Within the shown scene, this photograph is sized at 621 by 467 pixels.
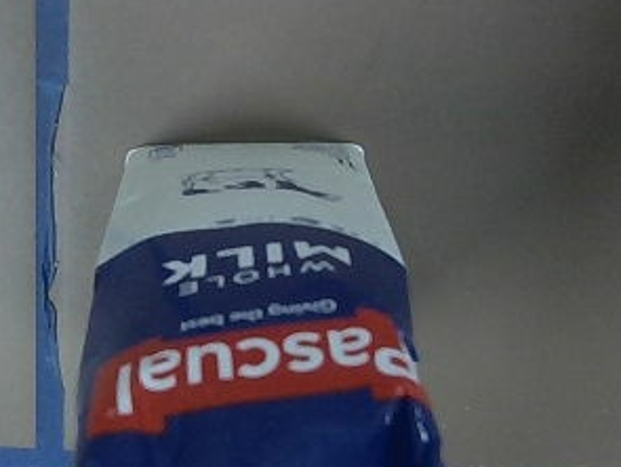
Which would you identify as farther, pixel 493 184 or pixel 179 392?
pixel 493 184

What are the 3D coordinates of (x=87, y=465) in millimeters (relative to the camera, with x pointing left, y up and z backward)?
(33, -34, -142)

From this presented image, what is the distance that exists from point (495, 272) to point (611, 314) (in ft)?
0.146

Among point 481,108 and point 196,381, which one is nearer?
point 196,381

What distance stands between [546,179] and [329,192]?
108mm

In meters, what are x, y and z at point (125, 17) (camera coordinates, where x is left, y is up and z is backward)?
(0.056, 0.065, -0.295)

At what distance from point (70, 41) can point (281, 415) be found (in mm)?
185

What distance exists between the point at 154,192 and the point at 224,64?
0.232 ft

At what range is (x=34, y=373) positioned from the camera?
1.097ft

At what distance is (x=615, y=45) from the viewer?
0.310 meters

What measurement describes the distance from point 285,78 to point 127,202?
0.078 m

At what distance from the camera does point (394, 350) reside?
159mm

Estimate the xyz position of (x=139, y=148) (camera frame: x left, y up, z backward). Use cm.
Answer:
(5.4, 2.7, -30.9)

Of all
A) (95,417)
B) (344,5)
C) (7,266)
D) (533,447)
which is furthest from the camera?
(533,447)

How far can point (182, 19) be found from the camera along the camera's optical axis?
29.7cm

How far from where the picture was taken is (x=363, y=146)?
31.5 cm

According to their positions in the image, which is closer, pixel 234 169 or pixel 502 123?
pixel 234 169

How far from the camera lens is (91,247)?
0.320m

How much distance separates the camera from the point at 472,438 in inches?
14.03

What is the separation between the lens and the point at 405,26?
303 millimetres

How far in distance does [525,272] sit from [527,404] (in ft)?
0.170

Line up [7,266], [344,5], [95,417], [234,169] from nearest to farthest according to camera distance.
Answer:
[95,417]
[234,169]
[344,5]
[7,266]

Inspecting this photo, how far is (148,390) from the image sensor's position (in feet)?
0.497
